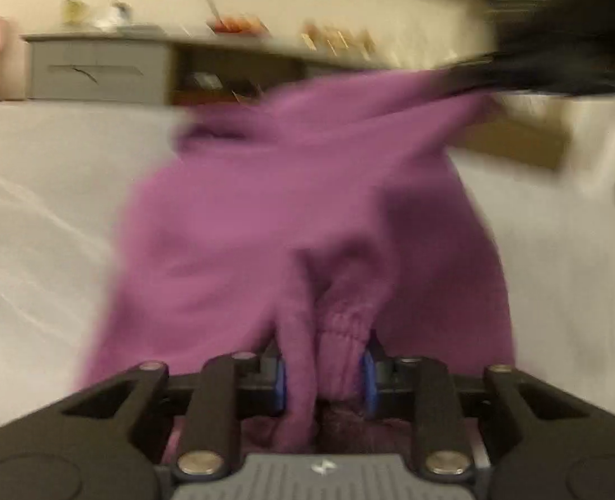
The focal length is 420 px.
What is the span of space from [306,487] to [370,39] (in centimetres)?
189.8

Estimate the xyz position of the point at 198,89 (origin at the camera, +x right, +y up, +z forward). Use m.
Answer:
(-0.446, 0.646, 1.572)

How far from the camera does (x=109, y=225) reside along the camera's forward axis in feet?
1.11

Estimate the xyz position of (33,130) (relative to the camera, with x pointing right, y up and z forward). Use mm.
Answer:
(-386, 164, 476)

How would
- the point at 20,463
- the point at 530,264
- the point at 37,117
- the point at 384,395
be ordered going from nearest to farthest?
1. the point at 20,463
2. the point at 384,395
3. the point at 530,264
4. the point at 37,117

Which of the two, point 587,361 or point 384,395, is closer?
point 384,395

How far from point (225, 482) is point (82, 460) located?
0.087 ft

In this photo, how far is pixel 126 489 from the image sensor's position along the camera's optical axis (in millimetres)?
55

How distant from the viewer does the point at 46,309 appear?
0.813ft

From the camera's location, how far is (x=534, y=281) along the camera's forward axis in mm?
387

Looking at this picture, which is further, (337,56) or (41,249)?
(337,56)

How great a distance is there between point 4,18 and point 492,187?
7.474 ft

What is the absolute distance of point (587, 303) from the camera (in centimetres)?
37.1

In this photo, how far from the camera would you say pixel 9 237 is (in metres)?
0.30

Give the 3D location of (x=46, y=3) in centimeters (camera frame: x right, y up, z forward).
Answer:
(-127.0, 116.4, 144.9)

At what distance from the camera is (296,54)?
1.44m

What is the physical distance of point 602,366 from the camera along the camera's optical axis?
0.960 ft

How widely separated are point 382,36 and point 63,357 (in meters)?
1.83

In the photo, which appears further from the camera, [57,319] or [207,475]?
[57,319]

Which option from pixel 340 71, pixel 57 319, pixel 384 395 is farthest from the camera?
pixel 340 71

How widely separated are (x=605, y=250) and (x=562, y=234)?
8.0cm

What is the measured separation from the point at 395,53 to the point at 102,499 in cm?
180.0

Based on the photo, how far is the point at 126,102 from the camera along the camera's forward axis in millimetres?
1430
